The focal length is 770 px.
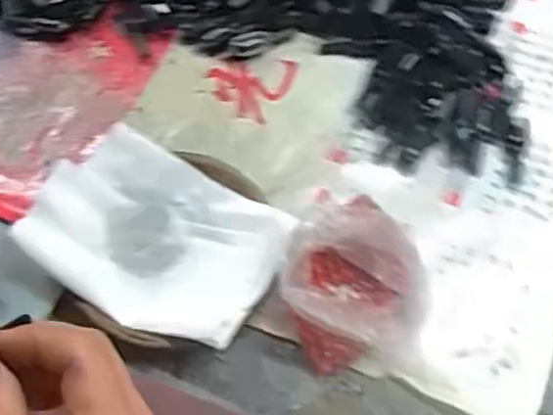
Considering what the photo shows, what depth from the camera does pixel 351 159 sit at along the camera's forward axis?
454 mm

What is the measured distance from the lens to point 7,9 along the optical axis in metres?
0.50

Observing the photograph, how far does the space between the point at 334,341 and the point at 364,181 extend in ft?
0.33

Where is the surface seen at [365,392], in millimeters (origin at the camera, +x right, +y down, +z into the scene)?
(46, 95, 393)

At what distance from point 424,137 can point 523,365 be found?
0.14m

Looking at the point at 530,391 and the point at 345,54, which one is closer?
the point at 530,391

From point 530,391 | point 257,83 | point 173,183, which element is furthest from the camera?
point 257,83

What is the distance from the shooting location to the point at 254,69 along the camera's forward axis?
481mm

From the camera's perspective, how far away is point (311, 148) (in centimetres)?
45.9

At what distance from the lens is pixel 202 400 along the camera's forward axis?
0.40 metres

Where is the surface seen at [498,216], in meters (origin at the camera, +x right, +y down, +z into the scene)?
(0.127, 0.005, 0.437)

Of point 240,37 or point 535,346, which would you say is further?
point 240,37

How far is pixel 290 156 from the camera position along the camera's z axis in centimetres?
45.8

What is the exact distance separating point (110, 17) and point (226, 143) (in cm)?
12.1

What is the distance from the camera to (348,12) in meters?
0.48

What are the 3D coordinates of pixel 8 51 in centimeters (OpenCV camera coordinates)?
(-17.4, -10.1, 49.7)

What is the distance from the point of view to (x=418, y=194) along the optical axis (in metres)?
0.44

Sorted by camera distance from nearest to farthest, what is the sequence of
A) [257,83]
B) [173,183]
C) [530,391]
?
1. [530,391]
2. [173,183]
3. [257,83]

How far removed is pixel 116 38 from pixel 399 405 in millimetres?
287

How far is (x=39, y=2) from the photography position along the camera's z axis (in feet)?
1.63

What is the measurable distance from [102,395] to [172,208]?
16.5 cm

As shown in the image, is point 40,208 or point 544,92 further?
point 544,92

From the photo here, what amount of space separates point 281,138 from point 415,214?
0.305 feet
